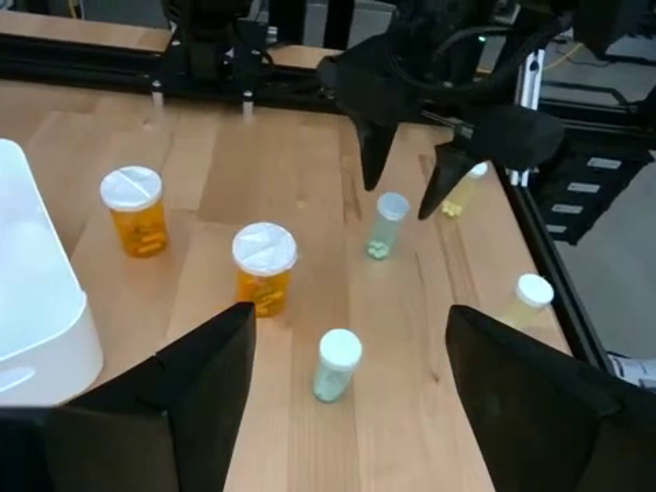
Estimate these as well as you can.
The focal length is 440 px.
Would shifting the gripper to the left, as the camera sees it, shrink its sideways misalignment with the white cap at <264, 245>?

yes

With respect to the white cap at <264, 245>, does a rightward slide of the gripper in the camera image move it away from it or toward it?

away from it

